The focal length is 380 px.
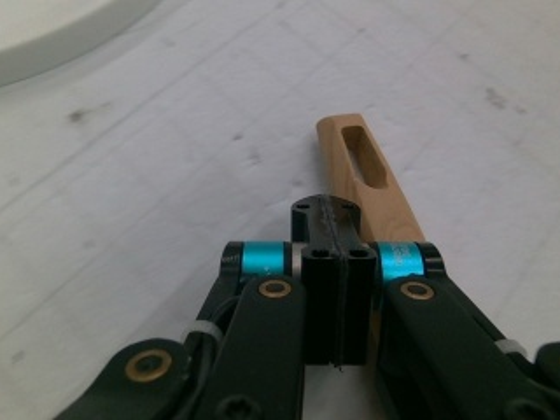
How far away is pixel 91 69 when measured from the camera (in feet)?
0.420

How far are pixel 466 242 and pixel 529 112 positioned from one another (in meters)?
0.060

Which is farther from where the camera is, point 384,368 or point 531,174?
point 531,174

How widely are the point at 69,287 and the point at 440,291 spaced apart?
92 mm

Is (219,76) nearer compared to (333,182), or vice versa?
(333,182)

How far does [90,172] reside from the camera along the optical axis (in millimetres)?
114

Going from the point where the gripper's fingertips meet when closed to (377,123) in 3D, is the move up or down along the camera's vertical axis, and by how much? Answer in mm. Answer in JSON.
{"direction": "up", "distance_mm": 36}

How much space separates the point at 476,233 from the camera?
0.116 meters

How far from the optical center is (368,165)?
100 millimetres

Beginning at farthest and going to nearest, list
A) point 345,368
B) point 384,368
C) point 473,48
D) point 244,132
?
point 473,48 > point 244,132 > point 345,368 > point 384,368

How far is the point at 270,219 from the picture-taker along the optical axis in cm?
11.3

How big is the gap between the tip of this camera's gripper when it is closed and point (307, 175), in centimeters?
1.9

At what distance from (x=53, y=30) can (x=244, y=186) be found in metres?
0.079

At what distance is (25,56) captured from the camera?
0.120m

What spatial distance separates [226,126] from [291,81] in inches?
1.15

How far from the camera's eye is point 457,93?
0.136 metres

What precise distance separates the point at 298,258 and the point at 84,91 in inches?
3.75

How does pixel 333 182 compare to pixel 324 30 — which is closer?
pixel 333 182

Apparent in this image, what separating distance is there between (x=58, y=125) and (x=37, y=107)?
10mm

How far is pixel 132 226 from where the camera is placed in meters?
0.109

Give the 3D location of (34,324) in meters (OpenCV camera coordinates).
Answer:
(-0.063, 0.029, 0.097)

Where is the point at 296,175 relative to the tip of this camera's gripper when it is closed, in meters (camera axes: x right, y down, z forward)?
(-0.007, -0.017, 0.006)

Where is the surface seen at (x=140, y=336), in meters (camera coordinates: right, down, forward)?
(-0.036, 0.033, 0.098)

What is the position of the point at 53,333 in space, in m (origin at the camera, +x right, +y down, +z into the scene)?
(-0.058, 0.031, 0.097)

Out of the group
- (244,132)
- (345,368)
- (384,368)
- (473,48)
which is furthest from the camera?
(473,48)

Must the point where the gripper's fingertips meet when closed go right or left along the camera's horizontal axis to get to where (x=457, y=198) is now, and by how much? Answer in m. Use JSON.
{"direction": "right", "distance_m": 0.045}

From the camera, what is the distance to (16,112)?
0.392ft
